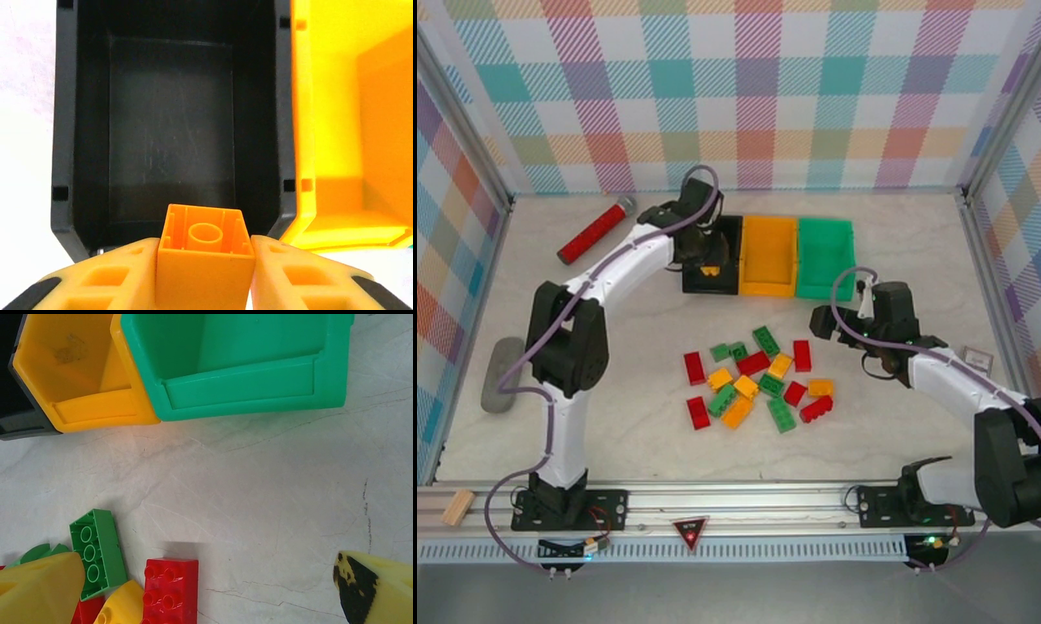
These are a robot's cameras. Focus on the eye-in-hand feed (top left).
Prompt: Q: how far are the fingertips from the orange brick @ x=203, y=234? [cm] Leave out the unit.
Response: 0.6

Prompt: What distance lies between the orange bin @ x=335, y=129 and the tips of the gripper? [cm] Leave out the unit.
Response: 18.7

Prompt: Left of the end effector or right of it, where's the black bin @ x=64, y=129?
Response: left

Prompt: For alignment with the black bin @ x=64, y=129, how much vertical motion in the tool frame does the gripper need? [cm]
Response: up: 3.2

